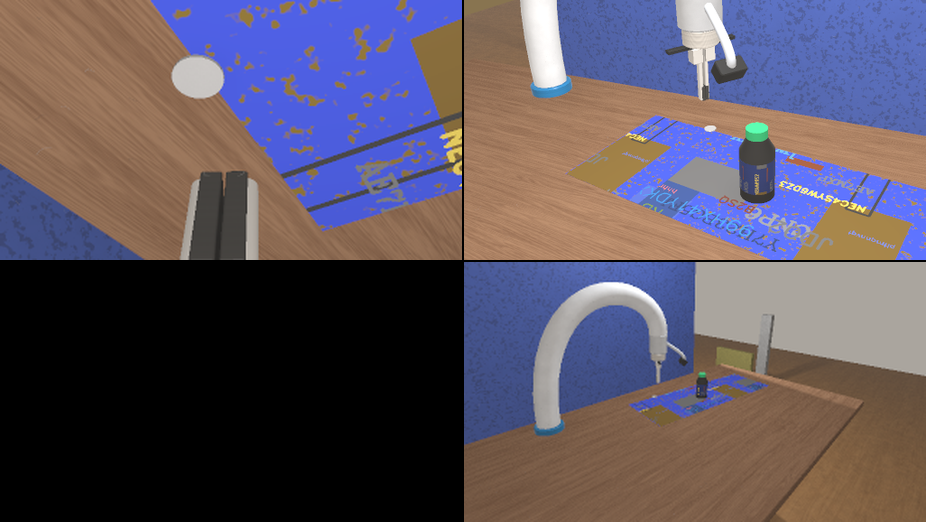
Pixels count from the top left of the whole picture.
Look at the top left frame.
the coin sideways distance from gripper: 1.6 centimetres left
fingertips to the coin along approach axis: 7.1 centimetres
